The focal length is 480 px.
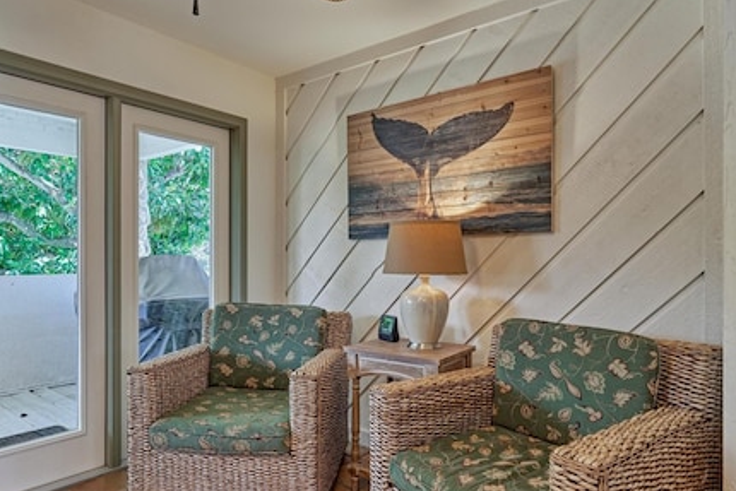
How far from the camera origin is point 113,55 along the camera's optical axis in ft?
8.31

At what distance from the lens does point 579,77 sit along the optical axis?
87.3 inches

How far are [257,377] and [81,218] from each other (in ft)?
3.97

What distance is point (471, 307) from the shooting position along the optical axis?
248cm

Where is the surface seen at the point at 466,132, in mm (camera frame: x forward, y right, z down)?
(2499, 498, -572)

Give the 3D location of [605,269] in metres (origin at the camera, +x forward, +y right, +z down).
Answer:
(2.12, 1.03, 0.11)

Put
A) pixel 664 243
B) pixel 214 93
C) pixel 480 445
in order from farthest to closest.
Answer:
pixel 214 93
pixel 664 243
pixel 480 445

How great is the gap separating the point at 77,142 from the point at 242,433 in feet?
5.54

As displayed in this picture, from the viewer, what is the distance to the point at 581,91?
2209mm

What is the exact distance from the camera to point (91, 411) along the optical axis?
2.42 meters

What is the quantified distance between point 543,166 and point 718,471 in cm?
135

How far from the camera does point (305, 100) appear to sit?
10.6 feet

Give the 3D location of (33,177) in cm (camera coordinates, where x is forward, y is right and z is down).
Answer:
(230, -162, -33)

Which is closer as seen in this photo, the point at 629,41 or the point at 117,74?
the point at 629,41

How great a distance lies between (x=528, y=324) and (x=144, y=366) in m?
1.65

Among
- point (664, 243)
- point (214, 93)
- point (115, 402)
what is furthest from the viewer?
point (214, 93)

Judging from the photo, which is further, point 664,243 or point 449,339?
point 449,339

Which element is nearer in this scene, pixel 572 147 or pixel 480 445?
pixel 480 445

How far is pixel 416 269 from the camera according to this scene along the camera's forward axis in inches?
86.0

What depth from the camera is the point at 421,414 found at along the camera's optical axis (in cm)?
173

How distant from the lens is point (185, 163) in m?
2.96

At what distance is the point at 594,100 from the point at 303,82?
5.98ft

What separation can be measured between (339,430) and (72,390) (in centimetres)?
138
